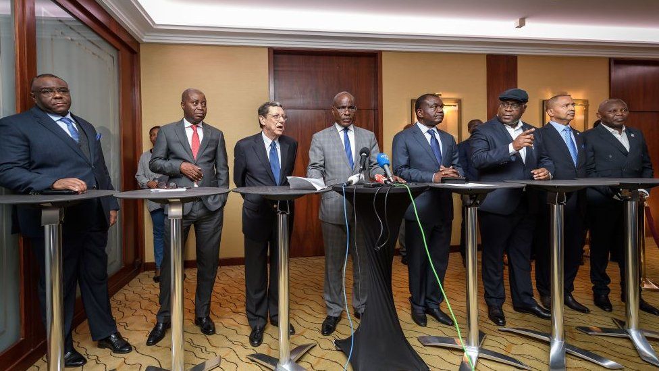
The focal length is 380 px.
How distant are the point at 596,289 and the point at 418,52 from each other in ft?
11.5

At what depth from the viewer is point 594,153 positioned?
3.32m

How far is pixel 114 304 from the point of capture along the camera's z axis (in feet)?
11.3

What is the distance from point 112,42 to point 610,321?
5131mm

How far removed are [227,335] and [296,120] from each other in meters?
3.08

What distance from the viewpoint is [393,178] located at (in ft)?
7.22

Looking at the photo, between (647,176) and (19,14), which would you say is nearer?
(19,14)

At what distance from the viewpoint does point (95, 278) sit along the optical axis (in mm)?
2520

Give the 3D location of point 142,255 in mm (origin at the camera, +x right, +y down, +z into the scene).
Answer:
(-2276, 856, 4637)

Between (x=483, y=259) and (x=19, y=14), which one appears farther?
(x=483, y=259)

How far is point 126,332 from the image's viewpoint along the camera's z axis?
2.83 metres

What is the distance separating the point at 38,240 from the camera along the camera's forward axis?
2.27 meters

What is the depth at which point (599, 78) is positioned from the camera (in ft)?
18.4

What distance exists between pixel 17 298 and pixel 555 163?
13.1 feet

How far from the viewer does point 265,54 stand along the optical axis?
4867mm

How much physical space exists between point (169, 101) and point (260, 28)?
1.44m

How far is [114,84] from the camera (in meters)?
4.03

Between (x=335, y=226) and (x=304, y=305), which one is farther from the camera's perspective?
(x=304, y=305)

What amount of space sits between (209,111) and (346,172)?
108 inches

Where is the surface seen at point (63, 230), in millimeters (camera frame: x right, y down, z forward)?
(-1635, 278, 2340)

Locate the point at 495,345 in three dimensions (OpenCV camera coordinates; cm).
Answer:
(110, 105, 251)

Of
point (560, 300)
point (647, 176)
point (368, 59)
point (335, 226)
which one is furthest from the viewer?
point (368, 59)

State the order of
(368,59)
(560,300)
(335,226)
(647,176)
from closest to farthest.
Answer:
(560,300), (335,226), (647,176), (368,59)
